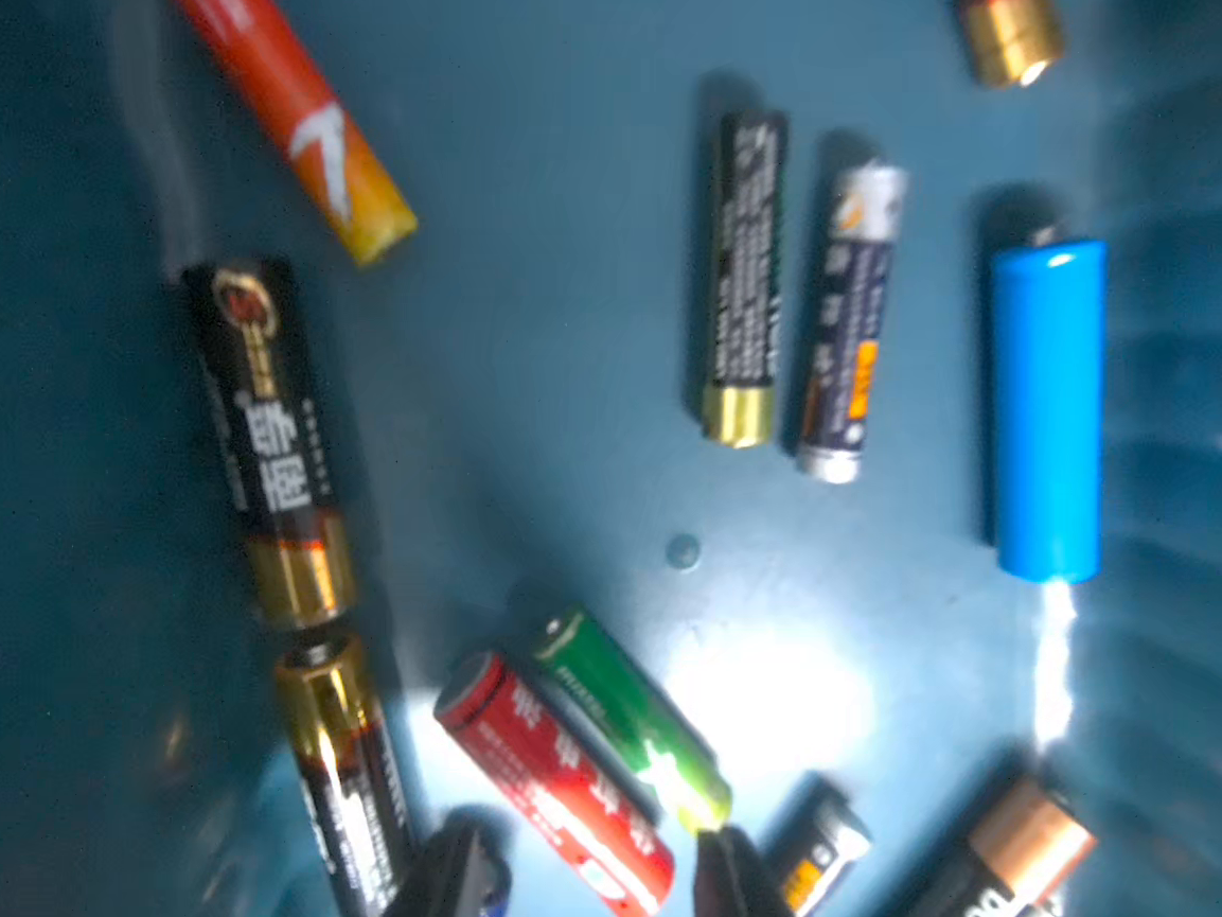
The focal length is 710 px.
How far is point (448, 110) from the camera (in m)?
0.10
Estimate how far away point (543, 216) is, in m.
0.10
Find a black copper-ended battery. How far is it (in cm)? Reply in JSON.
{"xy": [238, 295], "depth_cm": 9.5}
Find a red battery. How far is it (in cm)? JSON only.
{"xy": [535, 759], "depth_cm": 10.8}
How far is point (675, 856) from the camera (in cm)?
12.7
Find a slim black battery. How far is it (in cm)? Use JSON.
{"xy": [754, 131], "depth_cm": 9.7}
